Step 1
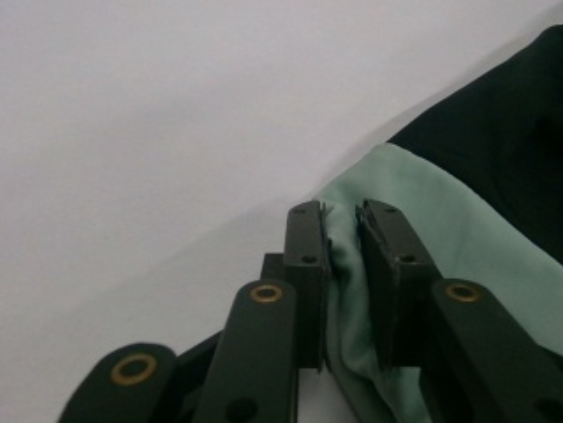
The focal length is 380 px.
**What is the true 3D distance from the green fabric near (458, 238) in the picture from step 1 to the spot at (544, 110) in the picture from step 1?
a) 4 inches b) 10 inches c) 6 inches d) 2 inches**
a

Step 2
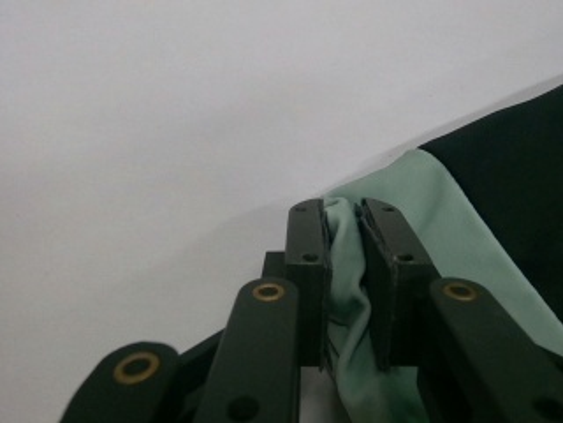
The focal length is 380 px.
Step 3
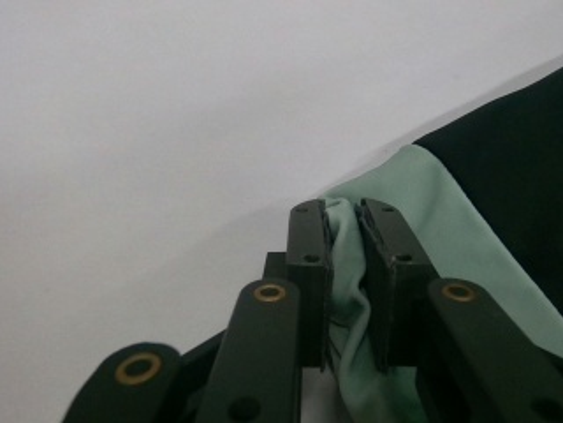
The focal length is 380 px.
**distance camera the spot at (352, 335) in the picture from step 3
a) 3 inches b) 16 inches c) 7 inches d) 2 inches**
a

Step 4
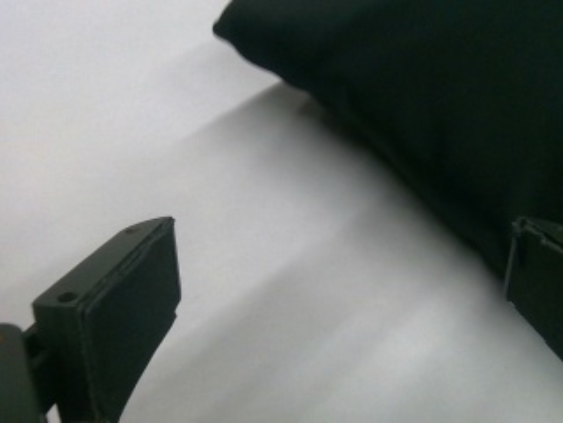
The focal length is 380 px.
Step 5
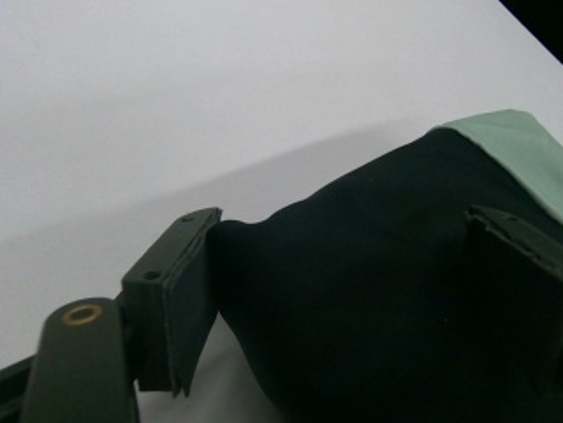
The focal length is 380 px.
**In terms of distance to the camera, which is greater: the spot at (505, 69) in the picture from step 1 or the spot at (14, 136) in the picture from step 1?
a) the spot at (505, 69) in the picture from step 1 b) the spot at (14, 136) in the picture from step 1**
a

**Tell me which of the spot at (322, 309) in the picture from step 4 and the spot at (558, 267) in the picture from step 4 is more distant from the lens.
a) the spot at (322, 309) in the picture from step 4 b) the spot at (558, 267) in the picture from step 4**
a

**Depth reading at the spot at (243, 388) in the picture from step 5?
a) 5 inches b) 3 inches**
a

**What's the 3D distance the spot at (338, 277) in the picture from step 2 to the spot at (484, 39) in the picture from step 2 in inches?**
6 inches

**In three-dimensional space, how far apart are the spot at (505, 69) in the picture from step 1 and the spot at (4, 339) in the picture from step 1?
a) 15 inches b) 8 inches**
b

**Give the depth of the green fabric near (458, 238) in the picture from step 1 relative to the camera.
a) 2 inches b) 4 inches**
b

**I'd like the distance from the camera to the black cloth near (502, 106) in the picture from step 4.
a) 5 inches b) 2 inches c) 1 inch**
a

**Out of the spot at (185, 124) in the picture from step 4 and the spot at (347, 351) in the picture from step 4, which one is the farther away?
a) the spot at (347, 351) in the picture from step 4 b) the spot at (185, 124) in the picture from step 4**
b

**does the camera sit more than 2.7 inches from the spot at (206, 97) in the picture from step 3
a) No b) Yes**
b

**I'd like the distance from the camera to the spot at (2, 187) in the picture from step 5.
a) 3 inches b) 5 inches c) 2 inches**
b

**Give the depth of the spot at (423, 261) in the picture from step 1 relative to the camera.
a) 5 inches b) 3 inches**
b

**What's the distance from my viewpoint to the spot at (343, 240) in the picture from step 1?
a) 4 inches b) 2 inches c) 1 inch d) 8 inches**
a

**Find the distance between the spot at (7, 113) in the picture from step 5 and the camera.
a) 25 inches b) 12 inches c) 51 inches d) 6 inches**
d

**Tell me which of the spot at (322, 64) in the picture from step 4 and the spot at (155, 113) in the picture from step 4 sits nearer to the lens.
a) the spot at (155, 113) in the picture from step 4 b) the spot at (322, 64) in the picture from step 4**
b

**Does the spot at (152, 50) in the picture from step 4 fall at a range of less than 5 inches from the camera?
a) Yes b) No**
b

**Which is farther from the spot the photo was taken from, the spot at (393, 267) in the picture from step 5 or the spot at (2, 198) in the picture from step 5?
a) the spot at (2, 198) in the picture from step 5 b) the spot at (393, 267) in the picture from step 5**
a

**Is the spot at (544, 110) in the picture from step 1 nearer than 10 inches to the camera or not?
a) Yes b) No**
a

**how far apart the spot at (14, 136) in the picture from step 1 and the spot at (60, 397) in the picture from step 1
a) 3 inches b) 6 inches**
a

